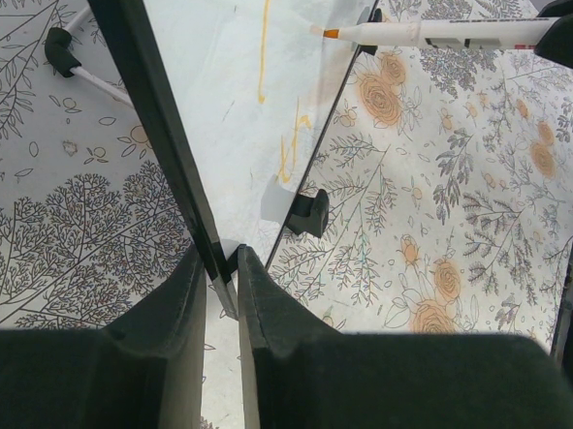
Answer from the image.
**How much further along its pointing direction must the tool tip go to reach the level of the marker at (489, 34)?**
Looks like 5.7 centimeters.

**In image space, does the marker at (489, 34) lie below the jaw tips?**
No.

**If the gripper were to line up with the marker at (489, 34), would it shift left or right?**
Easy: right.

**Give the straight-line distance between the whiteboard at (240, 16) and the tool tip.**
The gap is 8.6 centimeters.

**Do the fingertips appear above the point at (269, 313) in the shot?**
Yes.

